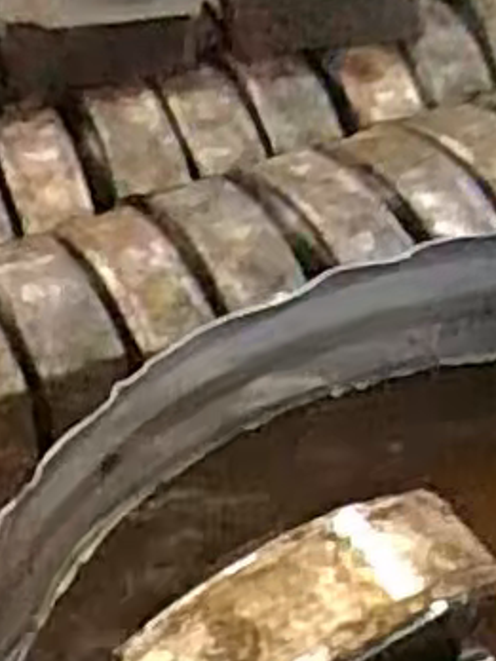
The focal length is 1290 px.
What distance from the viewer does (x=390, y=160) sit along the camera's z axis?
1.071 meters

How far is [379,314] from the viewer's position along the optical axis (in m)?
0.649

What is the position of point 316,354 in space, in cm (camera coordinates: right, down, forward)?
(3.3, 1.2, 64.6)

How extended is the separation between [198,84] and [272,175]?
153 mm

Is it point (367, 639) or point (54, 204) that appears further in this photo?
point (54, 204)

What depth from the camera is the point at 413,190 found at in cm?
106.4

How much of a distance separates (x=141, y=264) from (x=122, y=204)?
0.088m

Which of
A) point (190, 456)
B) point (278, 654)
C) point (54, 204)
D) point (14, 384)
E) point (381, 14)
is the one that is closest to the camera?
point (278, 654)

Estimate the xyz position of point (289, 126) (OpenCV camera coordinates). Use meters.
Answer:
(0.034, -0.174, 1.145)

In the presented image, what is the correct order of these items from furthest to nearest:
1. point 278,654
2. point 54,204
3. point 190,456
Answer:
point 54,204 → point 190,456 → point 278,654

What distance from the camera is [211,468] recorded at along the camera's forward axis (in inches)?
25.26

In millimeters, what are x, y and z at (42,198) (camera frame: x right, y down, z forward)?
(-172, -110, 1086)

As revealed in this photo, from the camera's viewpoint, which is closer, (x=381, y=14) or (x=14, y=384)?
(x=14, y=384)

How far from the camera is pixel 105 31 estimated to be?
1.142 m

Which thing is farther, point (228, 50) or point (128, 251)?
point (228, 50)

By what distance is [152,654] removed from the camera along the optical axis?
1.571 ft

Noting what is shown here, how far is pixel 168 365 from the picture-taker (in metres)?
0.574

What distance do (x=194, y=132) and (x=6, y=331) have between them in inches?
10.66

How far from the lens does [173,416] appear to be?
614 millimetres

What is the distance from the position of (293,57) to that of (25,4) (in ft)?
0.783

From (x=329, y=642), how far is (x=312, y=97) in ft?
2.459

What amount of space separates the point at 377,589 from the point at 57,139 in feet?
2.272

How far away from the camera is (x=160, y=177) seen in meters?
1.101
